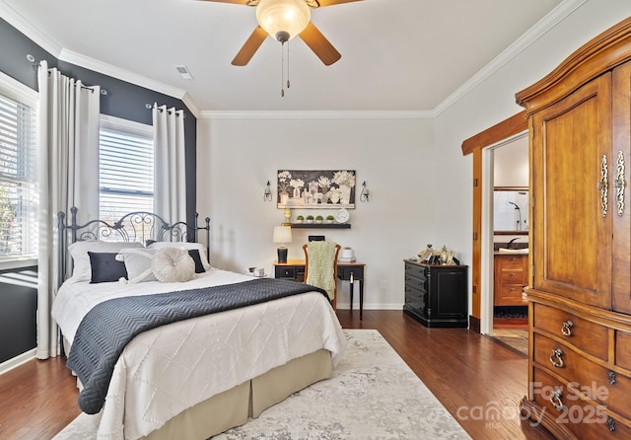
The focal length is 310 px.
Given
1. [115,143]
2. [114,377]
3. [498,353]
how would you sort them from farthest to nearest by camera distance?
[115,143], [498,353], [114,377]

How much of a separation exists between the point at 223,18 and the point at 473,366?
3761 mm

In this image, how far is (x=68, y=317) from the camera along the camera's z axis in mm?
2344

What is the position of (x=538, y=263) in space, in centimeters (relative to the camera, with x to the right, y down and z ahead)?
(140, 28, 194)

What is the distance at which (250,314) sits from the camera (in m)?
2.00

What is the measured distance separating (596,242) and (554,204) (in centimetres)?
35

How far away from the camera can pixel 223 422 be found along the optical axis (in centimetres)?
183

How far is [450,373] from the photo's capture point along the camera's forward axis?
8.67 ft

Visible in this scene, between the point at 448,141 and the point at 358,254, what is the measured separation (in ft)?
6.92

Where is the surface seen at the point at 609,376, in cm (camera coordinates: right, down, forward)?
(138, 73, 145)

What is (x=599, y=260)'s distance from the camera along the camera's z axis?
1.51 m

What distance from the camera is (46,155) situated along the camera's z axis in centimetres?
288

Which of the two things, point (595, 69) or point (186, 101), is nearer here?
point (595, 69)

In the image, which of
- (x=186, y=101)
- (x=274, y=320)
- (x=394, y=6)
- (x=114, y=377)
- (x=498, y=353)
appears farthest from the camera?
(x=186, y=101)

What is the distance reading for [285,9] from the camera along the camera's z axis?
1.74 metres

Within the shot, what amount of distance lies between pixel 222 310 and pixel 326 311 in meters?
0.88

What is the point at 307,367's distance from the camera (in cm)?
234

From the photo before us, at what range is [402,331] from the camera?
371cm

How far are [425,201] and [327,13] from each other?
315 centimetres

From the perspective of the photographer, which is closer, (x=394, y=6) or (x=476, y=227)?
(x=394, y=6)

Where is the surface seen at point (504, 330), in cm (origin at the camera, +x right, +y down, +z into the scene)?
(234, 137, 383)

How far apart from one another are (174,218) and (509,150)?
16.8 feet

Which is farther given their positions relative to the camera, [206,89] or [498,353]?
[206,89]
